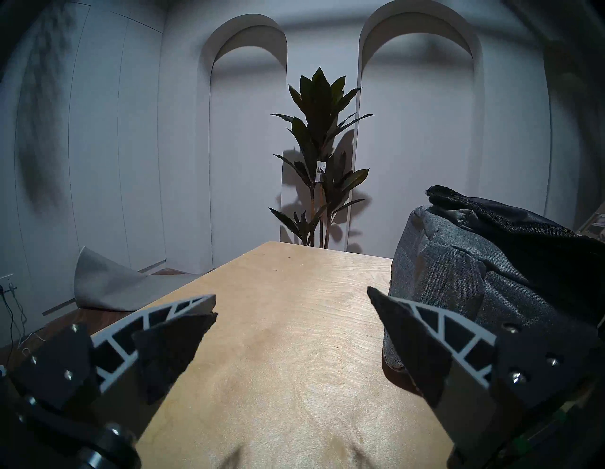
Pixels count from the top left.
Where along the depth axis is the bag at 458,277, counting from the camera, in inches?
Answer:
6.7 in
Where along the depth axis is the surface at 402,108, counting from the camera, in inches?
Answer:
58.8 in
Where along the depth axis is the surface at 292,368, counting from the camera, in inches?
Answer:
9.4 in
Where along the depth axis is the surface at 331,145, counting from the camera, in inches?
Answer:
59.4 in
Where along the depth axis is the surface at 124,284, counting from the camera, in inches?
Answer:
63.0 in
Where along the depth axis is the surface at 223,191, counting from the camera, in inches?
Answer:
81.2 in
